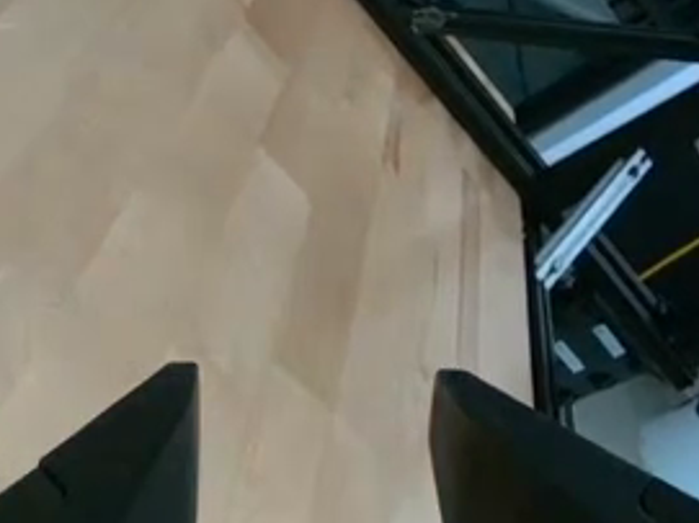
Estimate depth: the spot at pixel (153, 269).
A: 33.7cm B: 22.3cm
Answer:
A
distance camera the spot at pixel (107, 228)
A: 32.5cm B: 52.0cm
Answer:
A
Distance from the spot at pixel (158, 217) to the spot at pixel (107, 228)?
A: 1.9cm B: 5.8cm C: 3.3cm
Answer:
C
For this image, determine the depth of the spot at pixel (88, 470).
A: 2.7cm B: 7.3cm C: 12.0cm D: 4.4cm
Answer:
B
Am I right that the spot at pixel (401, 42) is closer to the camera than the spot at pixel (615, 336), or not?
A: Yes B: No
Answer:
A
What is the depth value of the spot at pixel (158, 217)?
A: 35.4cm B: 162.5cm C: 75.9cm
Answer:
A
What is the distance between the camera and the spot at pixel (9, 220)?
A: 53.4cm B: 28.6cm
Answer:
B
